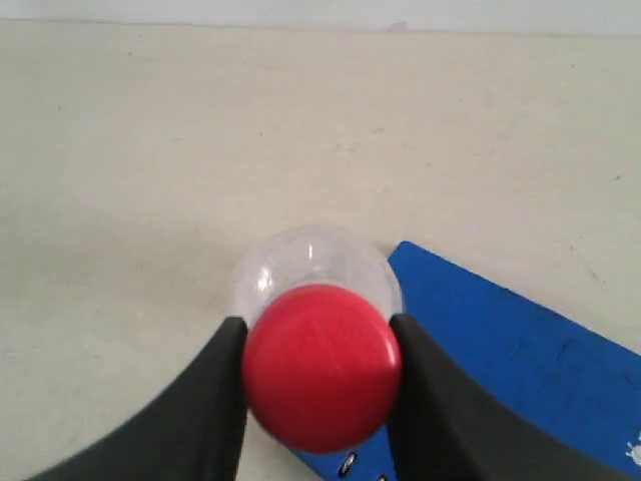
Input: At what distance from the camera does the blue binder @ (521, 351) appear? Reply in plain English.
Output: The distance from the camera to the blue binder @ (521, 351) is 28.7 cm.
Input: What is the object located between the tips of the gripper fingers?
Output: It is a round, glossy red object.
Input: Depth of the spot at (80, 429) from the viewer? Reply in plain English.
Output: The estimated depth of the spot at (80, 429) from the camera is 33.6 cm.
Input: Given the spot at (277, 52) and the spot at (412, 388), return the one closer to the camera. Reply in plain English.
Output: Of the spot at (277, 52) and the spot at (412, 388), the lower depth value goes to the spot at (412, 388).
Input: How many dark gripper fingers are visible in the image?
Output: Two
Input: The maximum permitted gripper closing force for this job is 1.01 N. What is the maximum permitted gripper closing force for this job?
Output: The maximum permitted gripper closing force is 1.01 N.
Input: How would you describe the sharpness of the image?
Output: Slightly soft
